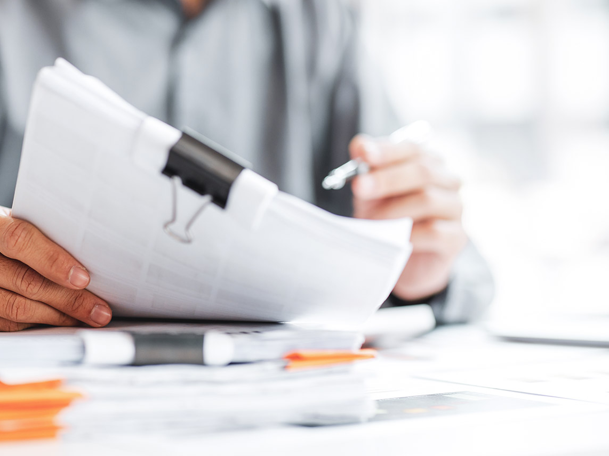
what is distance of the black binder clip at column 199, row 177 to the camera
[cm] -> 42cm from the camera.
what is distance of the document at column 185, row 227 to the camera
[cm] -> 45cm from the camera.
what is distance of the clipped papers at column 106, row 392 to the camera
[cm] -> 41cm from the camera.
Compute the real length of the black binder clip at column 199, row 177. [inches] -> It's about 2in long.
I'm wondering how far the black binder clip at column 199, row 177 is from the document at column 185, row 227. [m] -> About 0.04m, straight-line.
